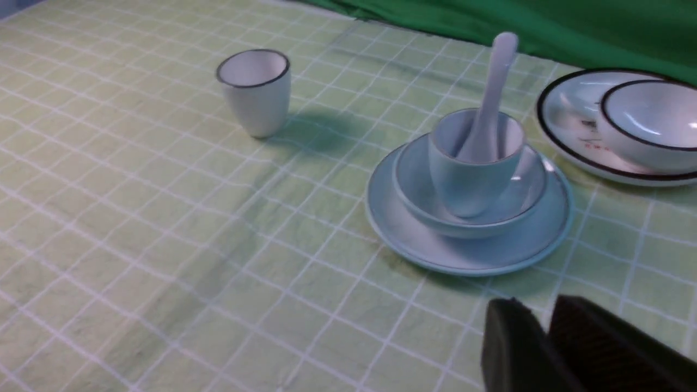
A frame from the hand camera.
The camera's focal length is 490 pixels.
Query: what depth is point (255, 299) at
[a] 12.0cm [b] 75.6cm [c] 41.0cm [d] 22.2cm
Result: c
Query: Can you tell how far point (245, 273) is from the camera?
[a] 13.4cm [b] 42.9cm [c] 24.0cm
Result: b
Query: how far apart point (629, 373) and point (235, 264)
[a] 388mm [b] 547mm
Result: a
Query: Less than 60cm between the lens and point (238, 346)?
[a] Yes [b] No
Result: a
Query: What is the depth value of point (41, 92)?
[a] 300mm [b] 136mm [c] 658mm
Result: c
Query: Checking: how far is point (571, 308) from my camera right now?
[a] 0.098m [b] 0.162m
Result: a
